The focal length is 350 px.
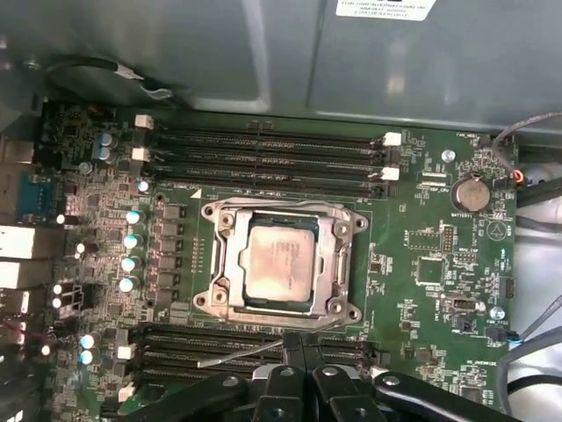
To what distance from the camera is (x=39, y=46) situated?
15.7 centimetres

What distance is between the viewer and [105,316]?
0.708 ft

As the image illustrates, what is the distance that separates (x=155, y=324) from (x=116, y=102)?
0.464ft

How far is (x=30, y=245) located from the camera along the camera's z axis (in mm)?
190

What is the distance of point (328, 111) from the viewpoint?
0.688 ft

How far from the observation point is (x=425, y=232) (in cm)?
21.5

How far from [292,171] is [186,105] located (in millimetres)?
81

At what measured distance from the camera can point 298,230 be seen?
20.8 cm

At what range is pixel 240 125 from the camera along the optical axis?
0.722 feet

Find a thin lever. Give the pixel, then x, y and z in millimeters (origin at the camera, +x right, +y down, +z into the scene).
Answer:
[242, 353], at (-22, 84, 209)

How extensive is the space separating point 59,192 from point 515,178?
0.905 feet

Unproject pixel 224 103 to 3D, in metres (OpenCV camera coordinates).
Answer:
(-0.034, -0.069, 0.217)

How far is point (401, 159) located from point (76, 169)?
206 mm

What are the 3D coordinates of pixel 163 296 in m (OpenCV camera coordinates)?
(-0.069, 0.049, 0.209)

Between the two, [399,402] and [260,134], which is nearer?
[399,402]

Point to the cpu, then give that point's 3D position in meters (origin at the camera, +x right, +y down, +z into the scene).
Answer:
[278, 260], at (0.000, 0.027, 0.207)

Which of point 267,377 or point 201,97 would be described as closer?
point 267,377

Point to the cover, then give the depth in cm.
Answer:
(326, 255), 20.8 cm

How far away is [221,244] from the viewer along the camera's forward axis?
21.1cm

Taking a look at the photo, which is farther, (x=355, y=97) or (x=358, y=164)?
(x=358, y=164)
